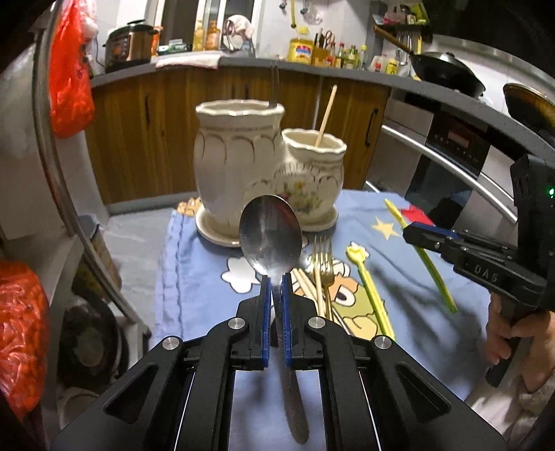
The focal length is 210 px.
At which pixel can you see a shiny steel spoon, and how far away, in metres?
(271,234), 0.140 metres

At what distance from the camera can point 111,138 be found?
2.370 feet

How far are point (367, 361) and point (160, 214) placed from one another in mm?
1211

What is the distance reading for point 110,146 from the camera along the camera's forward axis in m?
0.742

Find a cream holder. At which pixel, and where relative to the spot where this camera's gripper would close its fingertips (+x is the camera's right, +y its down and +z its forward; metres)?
[264, 163], offset (-0.012, -0.092, 0.049)

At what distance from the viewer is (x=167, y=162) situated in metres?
0.926

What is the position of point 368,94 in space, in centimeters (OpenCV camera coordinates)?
(33.3, -49.5, 61.9)

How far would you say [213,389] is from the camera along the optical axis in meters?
0.045

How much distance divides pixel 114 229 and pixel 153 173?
38.1 cm

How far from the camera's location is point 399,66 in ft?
2.850

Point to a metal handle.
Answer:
(275,83)

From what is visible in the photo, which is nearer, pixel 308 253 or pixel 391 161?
pixel 308 253

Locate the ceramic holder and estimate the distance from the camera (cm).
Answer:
(239, 156), 16.8 cm

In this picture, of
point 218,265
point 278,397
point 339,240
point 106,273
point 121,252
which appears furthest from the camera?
point 121,252

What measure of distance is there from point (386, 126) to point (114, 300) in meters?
0.962

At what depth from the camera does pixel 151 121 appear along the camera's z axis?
0.764 metres

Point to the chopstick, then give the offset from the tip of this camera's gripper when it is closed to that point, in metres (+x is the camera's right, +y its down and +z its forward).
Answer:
(326,116), offset (0.063, -0.180, 0.113)

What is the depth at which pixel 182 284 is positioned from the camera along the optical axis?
0.192 meters

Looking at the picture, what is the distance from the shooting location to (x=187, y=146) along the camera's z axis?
0.912 meters

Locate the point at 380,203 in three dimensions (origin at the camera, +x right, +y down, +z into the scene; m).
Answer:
(0.188, -0.048, 0.361)

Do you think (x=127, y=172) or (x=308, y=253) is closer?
(x=308, y=253)

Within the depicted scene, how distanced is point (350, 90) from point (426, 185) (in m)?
0.501
